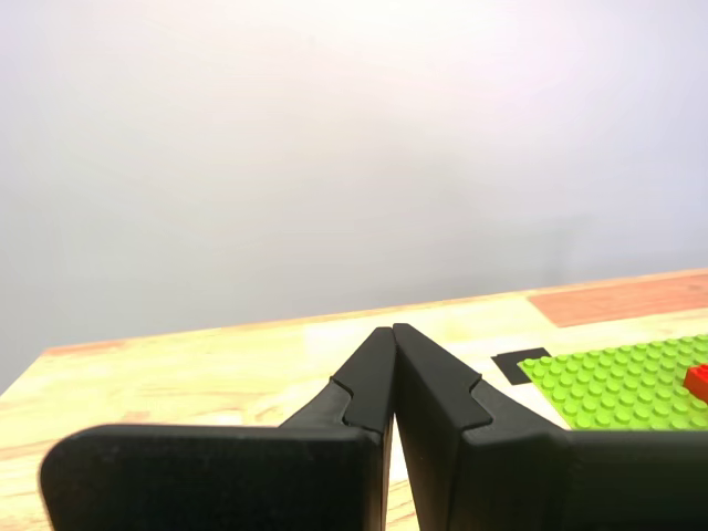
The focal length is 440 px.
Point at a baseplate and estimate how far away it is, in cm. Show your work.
Pixel: (621, 378)
Endpoints: (532, 382), (683, 382)
Size in the image = 683 - 532 = 151 px
Physical size ~ 12.3 cm
Depth = focal length * physical size / size in the image = 440 * 12.3 / 151 = 35.8 cm
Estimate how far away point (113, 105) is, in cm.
86.6
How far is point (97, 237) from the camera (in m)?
0.949
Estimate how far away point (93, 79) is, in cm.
84.6
